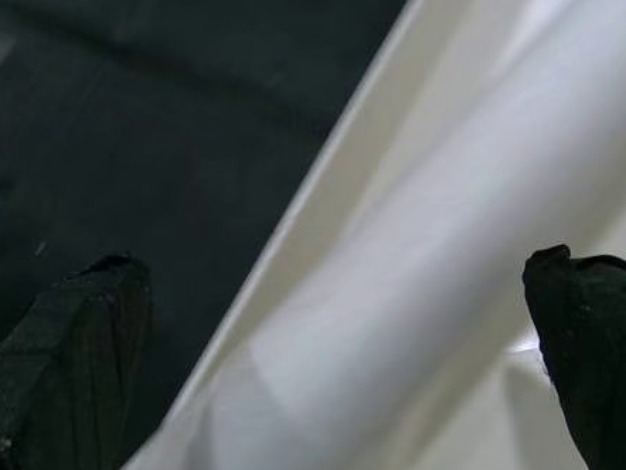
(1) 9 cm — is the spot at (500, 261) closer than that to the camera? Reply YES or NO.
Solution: NO
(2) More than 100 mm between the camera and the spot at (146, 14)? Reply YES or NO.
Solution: YES
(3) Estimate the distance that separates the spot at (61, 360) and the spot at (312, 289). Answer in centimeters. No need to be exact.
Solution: The straight-line distance between the spot at (61, 360) and the spot at (312, 289) is 6 cm.
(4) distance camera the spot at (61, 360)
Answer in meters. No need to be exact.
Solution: Relative to the camera, the spot at (61, 360) sits at a depth of 0.07 m.
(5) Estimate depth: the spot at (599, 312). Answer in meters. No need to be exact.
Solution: The distance between the lens and the spot at (599, 312) is 0.08 m.
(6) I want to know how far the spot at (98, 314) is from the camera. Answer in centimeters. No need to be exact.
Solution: The range from the camera to the spot at (98, 314) is 8 cm.
